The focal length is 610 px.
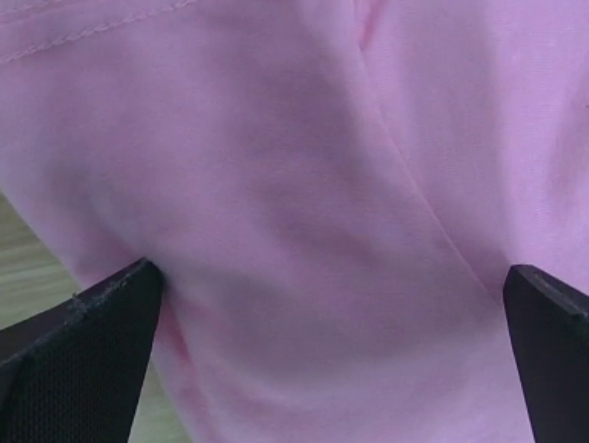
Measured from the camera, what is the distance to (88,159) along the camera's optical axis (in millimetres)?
146

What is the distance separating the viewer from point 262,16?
0.144 m

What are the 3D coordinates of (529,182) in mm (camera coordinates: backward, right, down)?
(-154, 62, -10)

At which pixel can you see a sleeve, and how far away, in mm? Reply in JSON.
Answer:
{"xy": [165, 136], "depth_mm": 147}

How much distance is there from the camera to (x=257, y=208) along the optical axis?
0.151 m

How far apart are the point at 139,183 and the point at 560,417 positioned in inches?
4.13

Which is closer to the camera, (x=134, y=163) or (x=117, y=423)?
(x=117, y=423)

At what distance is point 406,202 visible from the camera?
0.153 m

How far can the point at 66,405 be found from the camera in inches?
4.05

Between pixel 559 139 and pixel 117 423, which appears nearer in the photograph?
pixel 117 423

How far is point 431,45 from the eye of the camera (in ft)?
0.490

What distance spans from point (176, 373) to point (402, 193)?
0.073m

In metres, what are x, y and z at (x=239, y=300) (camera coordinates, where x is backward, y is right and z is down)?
(-0.152, -0.013, 0.019)

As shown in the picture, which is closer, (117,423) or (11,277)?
(117,423)

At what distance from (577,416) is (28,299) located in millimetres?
129

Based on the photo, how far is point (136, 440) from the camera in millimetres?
166

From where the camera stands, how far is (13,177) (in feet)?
0.482

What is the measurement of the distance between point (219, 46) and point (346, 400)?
95mm
